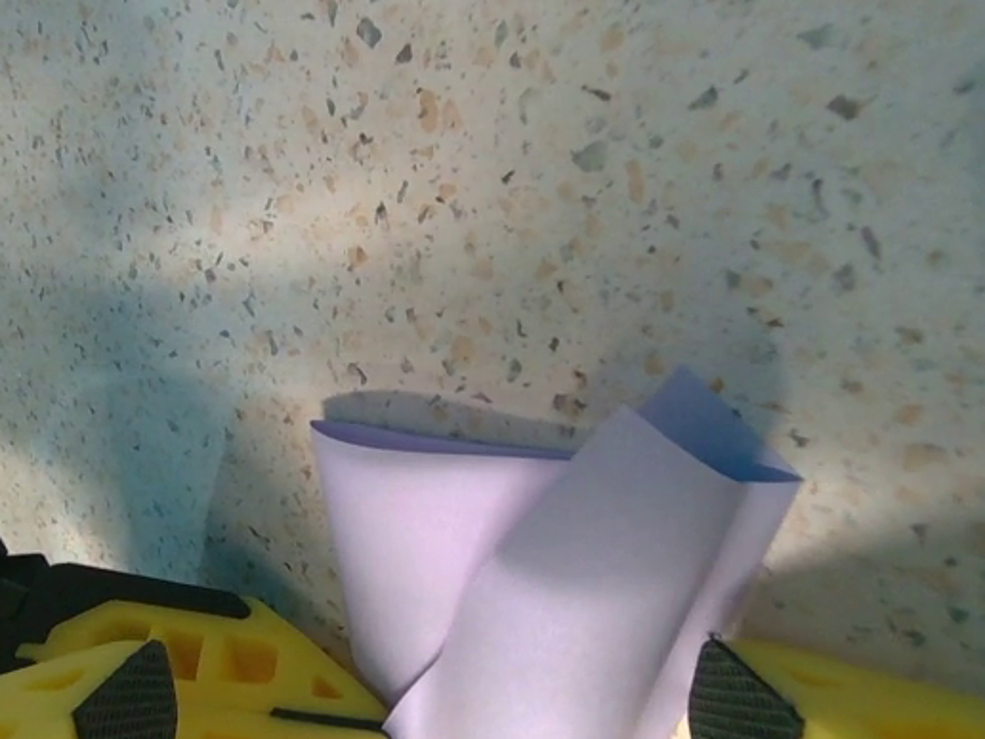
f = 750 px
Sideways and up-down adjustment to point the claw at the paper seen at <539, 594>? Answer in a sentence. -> The gripper is lined up with the paper seen at <539, 594> once it moves 1.5 centimetres to the right and 0.4 centimetres up.
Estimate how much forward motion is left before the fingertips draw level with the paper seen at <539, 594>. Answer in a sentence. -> The paper seen at <539, 594> lies ahead of the gripper tips, along the gripper axis, by 1.1 centimetres.
